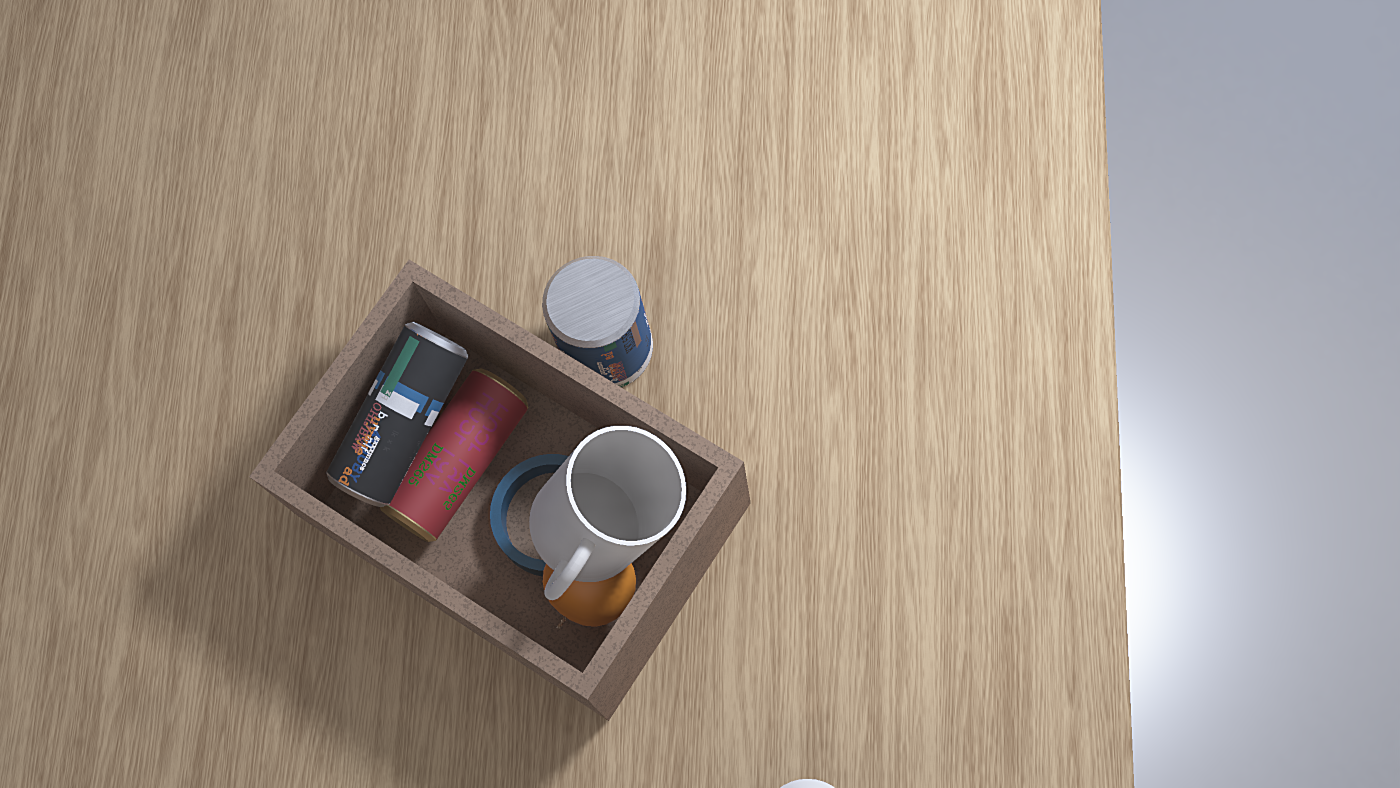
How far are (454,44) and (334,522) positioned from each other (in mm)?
472

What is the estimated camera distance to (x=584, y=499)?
123.3cm

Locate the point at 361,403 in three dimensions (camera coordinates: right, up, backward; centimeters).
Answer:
(-26.1, -0.7, -130.0)

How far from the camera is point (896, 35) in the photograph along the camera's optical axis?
1.44 m

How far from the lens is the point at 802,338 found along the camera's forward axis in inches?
53.43

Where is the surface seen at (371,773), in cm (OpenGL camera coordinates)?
(-24.8, -28.7, -127.4)

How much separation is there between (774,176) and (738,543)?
0.31m

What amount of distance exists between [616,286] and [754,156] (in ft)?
0.71

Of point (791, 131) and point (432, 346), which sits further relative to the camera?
point (791, 131)

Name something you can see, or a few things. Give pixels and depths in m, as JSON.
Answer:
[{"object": "mug", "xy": [612, 499], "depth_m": 1.240}]

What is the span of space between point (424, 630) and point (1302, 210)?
1.25 m

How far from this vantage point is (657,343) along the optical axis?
1364 millimetres

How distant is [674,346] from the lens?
4.471 feet

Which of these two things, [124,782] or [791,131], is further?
[791,131]

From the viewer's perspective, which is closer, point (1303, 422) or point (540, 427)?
point (540, 427)

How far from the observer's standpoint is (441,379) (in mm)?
1252

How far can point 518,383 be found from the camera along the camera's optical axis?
1.36 m

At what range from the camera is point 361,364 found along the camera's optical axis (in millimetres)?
1263
